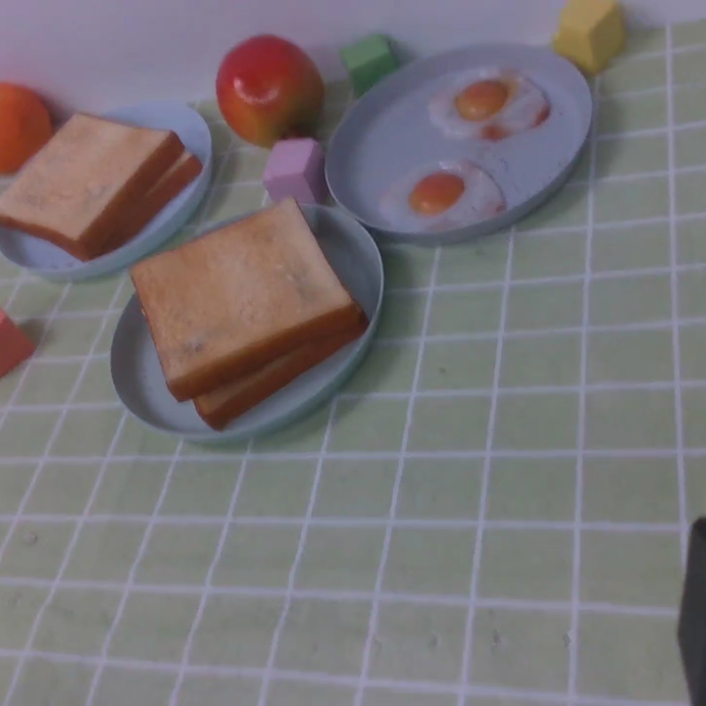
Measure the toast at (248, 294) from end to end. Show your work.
Physical size ≈ 11.4 cm
Opposite edges: (152, 336), (327, 261)
Size in the image = √((327 - 152)² + (336 - 261)²) = 190 px
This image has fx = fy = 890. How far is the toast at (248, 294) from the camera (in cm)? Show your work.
Depth = focal length × physical size / size in the image = 890 × 11.4 / 190 = 53.4 cm
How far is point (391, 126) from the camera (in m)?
0.655
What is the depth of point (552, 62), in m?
0.624
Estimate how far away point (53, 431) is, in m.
0.587
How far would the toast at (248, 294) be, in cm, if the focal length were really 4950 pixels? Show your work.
Depth = focal length × physical size / size in the image = 4950 × 11.4 / 190 = 297.0 cm
